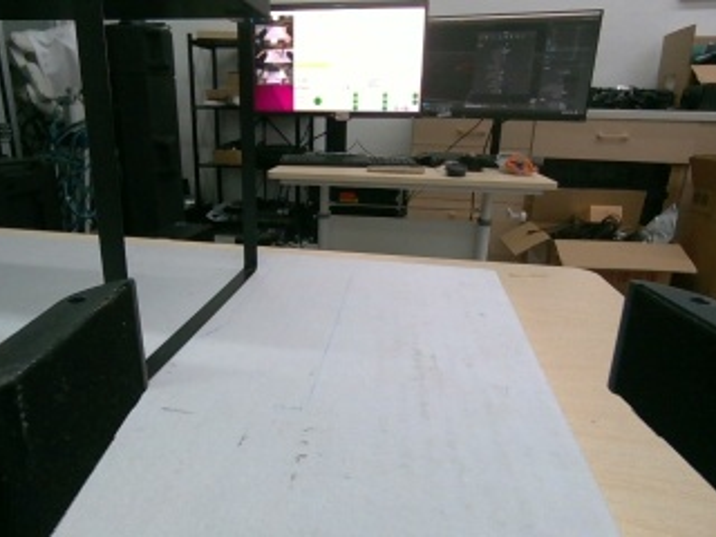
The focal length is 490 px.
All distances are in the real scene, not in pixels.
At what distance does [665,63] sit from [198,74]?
2.719m

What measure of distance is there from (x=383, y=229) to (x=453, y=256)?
26.8cm

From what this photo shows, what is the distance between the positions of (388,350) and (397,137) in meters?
2.954

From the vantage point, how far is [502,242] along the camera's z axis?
86.63 inches

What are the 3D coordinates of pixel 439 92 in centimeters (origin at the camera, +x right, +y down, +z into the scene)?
(27.2, -58.9, 164.5)

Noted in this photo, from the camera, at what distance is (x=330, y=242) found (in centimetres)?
181.6

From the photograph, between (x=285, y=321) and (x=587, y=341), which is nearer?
(x=285, y=321)

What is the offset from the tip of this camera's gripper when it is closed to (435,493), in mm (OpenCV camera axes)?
(26, 78, 72)

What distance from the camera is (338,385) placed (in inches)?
9.92

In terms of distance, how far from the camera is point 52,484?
6.1 cm

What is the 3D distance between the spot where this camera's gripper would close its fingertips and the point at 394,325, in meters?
0.216

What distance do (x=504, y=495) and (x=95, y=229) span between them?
247.6cm

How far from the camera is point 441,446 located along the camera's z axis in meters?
0.210

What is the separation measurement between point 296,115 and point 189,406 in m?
1.571

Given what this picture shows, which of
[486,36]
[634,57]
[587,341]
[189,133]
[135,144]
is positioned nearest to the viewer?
[587,341]

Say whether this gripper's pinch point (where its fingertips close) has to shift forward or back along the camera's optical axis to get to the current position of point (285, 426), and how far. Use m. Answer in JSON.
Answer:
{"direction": "forward", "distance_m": 0.105}

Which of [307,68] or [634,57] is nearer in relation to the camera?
[307,68]

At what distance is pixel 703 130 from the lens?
2.229 meters

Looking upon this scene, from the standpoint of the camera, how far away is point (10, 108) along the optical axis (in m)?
2.241

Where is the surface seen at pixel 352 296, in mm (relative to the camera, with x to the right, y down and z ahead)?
(-5, 21, 372)

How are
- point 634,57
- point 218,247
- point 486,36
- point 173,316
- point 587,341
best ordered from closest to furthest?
1. point 173,316
2. point 587,341
3. point 218,247
4. point 486,36
5. point 634,57

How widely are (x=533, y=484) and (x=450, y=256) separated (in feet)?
5.301

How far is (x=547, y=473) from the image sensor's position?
19.8cm

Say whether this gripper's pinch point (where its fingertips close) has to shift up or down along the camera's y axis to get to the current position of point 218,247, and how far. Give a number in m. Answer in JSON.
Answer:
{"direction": "up", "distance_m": 0.028}

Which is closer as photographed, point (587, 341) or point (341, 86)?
point (587, 341)

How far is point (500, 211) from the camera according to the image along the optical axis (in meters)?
2.199

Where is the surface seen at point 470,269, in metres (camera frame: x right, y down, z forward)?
(0.102, 0.001, 0.451)
